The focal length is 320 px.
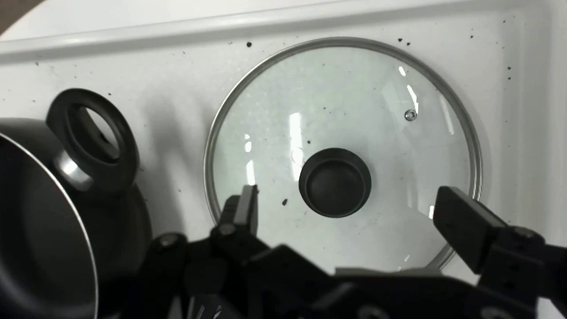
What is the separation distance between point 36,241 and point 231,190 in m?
0.246

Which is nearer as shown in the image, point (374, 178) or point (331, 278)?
point (331, 278)

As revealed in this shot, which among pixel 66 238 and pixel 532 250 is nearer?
pixel 532 250

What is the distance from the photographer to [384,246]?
0.970 feet

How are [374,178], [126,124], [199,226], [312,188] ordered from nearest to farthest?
[126,124]
[312,188]
[374,178]
[199,226]

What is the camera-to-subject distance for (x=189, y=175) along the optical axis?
0.328m

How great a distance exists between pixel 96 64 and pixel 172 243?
0.296 metres

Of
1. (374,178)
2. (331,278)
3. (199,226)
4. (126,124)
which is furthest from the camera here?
(199,226)

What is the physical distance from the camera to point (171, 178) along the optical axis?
1.088 ft

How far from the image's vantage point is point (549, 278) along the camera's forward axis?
0.115 metres

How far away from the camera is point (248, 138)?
30.9 centimetres

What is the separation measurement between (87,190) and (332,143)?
203mm

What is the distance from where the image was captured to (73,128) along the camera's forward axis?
0.226m

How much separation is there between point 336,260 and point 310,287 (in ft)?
0.769

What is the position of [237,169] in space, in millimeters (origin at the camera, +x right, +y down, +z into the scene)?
(-45, 9, 315)

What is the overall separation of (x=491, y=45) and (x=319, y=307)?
0.908 feet

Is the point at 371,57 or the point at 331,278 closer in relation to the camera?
the point at 331,278

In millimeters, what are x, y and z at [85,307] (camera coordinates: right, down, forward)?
(-222, 165, 364)

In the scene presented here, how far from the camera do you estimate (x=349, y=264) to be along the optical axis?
304 mm

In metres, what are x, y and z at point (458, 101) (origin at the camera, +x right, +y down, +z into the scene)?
(0.145, -0.048, 0.270)

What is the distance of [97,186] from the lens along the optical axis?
0.236 m

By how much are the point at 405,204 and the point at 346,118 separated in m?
0.093

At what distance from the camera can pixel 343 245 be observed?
303 millimetres
